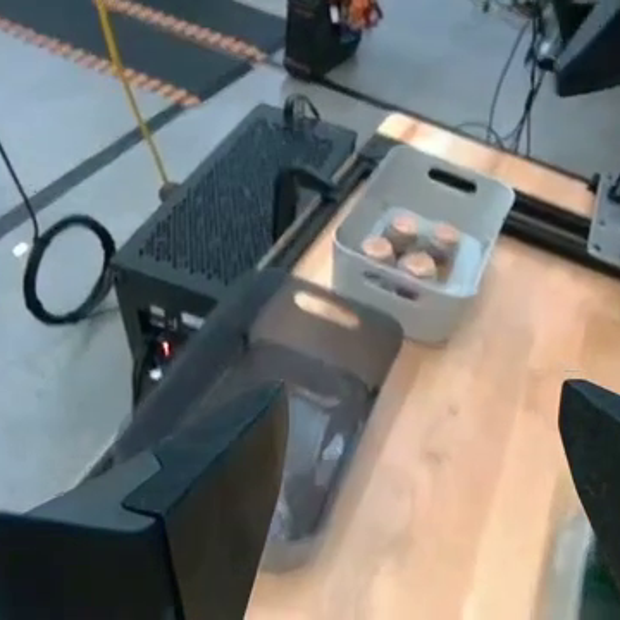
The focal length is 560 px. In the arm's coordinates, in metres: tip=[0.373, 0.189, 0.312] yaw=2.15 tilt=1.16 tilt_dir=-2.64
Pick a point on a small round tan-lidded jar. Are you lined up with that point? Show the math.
Small round tan-lidded jar: pixel (419, 264)
Going straight down, the gripper lands: below the picture
Offset right in the picture ~ 0.073 m
Offset up in the picture ~ 0.340 m
Picture right, in the arm's axes = (cos(yaw), sin(yaw)) = (cos(2.15), sin(2.15)) = (-0.547, 0.837)
Picture up, in the arm's axes = (-sin(yaw), cos(yaw)) = (-0.837, -0.547)
Move = offset right * picture right + offset up * picture up = 0.073 * (-0.547, 0.837) + 0.340 * (-0.837, -0.547) = (-0.325, -0.125) m
Goal = tip + move = (0.373, 0.189) + (-0.325, -0.125) = (0.048, 0.064) m
Distance to move = sqrt((-0.325)**2 + (-0.125)**2) = 0.348 m
Lined up (within 0.02 m)? 0.348 >= 0.02, so no
